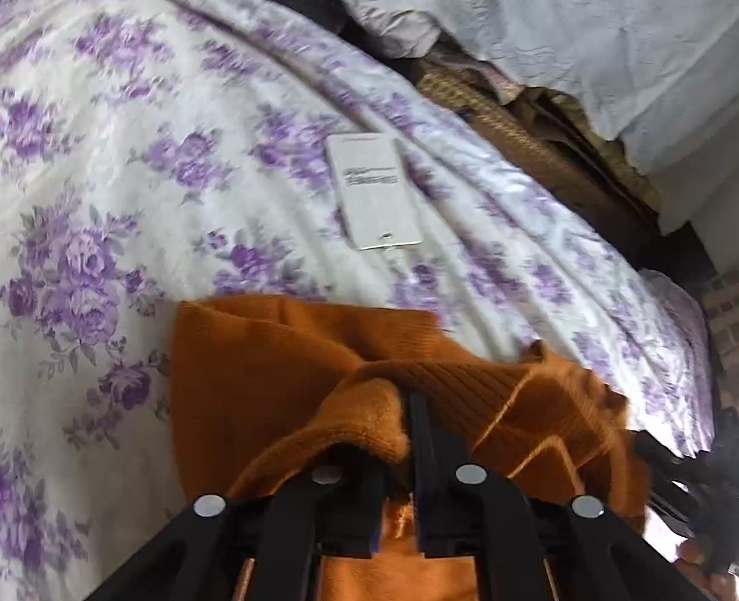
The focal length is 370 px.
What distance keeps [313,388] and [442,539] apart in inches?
3.15

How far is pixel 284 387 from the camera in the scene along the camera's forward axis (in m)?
0.133

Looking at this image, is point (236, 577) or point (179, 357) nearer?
point (236, 577)

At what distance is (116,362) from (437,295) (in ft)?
0.593

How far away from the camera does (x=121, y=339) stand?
0.122 m

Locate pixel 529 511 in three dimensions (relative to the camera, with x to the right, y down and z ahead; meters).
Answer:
(0.031, 0.041, 0.060)

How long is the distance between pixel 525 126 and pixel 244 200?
1.551ft

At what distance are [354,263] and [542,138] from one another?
1.464ft

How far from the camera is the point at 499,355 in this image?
0.231 m

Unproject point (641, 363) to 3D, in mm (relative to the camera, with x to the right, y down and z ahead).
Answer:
(314, 72, 346)

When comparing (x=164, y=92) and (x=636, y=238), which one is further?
(x=636, y=238)

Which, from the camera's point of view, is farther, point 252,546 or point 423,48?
point 423,48

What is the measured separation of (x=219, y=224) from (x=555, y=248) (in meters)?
0.272

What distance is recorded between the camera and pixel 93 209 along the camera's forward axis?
0.427ft

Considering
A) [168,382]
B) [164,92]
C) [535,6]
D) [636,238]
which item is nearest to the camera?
[168,382]

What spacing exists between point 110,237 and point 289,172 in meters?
0.110

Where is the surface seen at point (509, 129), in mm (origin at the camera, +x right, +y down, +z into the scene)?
(194, -245, 465)

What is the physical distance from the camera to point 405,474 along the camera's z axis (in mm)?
84

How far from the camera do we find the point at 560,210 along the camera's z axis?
339 mm

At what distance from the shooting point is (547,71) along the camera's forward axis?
1.258 feet

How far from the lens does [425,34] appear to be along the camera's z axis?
37.2cm

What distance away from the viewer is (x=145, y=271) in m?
0.141

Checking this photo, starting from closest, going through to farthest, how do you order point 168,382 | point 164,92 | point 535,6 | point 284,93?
point 168,382 → point 164,92 → point 284,93 → point 535,6
